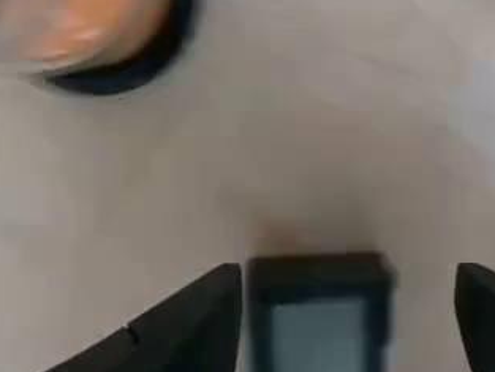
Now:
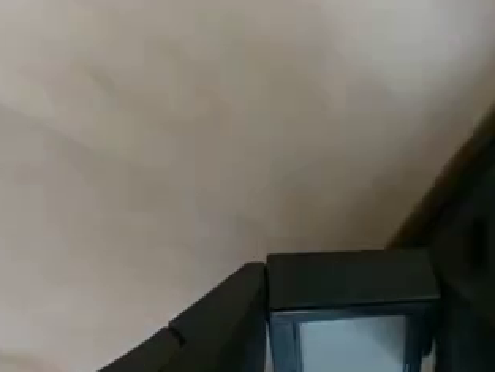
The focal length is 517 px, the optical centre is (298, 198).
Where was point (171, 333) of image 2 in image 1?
on the gripper
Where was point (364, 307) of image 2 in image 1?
moved
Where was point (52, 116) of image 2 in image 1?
out of view
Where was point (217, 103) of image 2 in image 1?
out of view
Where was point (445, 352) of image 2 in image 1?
on the gripper
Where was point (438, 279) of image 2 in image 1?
on the gripper
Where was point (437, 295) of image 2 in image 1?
on the gripper
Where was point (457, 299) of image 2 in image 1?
on the gripper
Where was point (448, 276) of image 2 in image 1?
on the gripper
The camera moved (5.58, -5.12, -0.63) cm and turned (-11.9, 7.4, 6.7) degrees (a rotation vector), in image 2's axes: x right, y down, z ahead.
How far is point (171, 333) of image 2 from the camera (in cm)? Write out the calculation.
Same point in image 1: it moves with the camera, so can't triangulate
Depth by eye ≈ 7.4 cm
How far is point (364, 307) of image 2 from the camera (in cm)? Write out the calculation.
Same point in image 1: it moved, so can't triangulate
Depth by eye ≈ 9.3 cm
